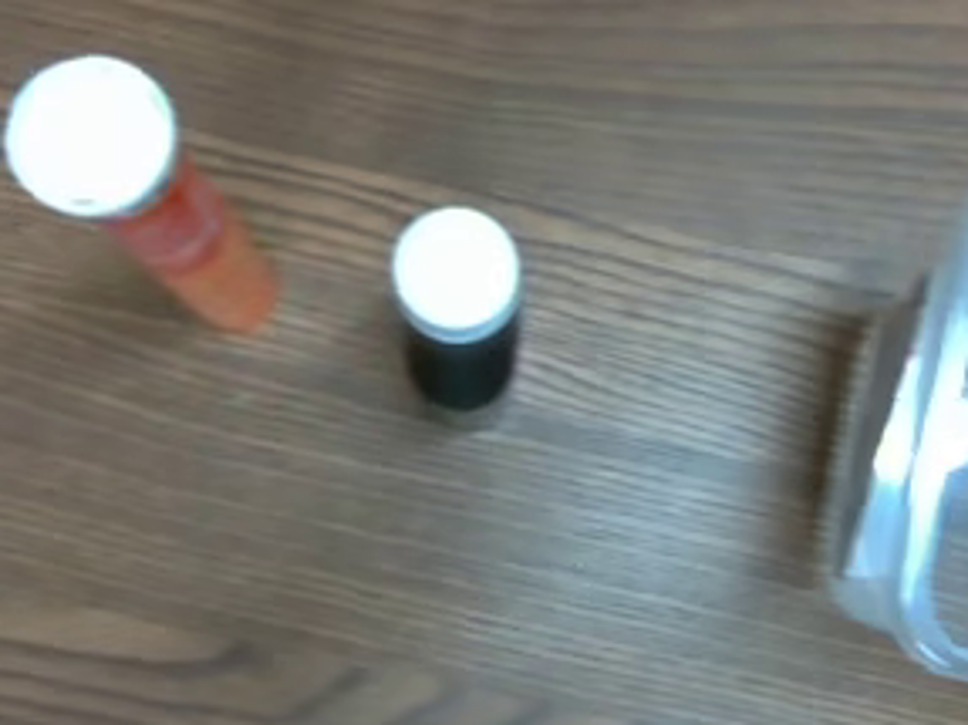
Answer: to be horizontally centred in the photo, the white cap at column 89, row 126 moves right.
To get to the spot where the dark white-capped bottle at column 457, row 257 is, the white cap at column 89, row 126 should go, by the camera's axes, 7.4 cm right, 2.4 cm down and 2.8 cm forward.
